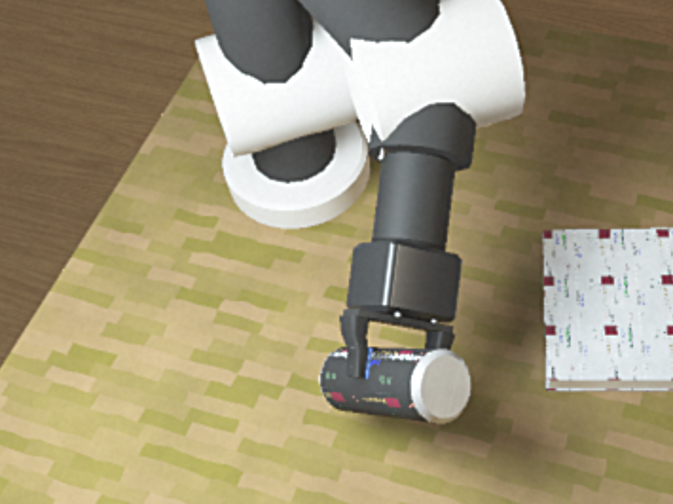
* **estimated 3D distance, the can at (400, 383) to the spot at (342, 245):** 0.274 m.
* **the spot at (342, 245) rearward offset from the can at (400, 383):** 0.252 m.
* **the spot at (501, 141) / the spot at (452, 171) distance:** 0.255 m.
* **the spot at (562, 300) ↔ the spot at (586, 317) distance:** 0.027 m.
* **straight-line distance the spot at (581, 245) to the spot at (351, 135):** 0.249 m.
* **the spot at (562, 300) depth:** 0.911 m.
